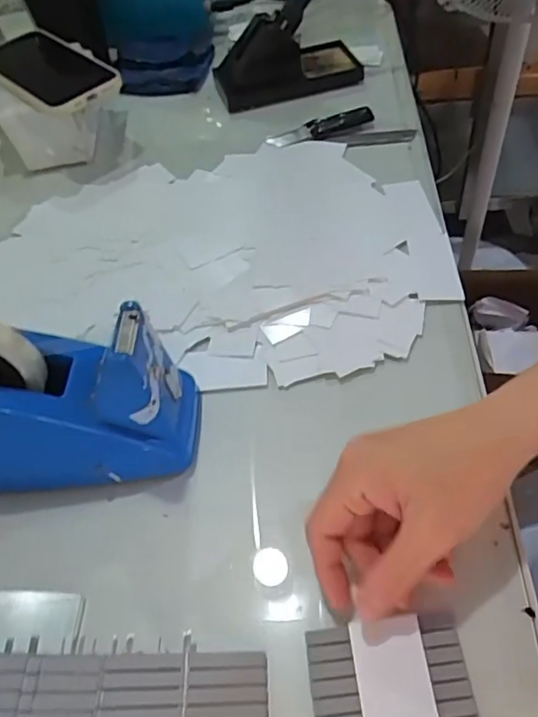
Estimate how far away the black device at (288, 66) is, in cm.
64.3
